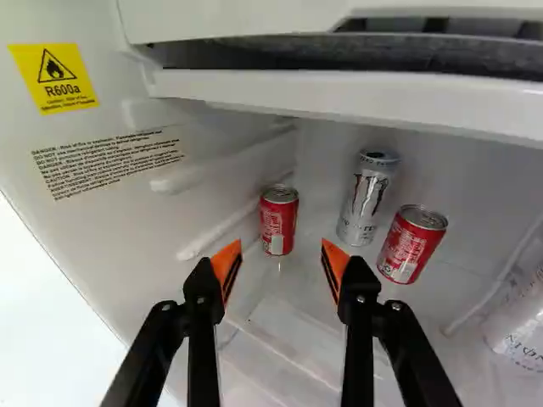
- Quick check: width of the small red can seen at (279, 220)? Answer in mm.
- Roughly 52 millimetres
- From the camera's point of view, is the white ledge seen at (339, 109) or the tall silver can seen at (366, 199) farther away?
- The tall silver can
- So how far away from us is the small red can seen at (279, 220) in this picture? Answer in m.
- Roughly 0.285 metres
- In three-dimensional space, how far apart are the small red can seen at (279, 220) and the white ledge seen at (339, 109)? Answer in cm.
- Roughly 20.4 centimetres
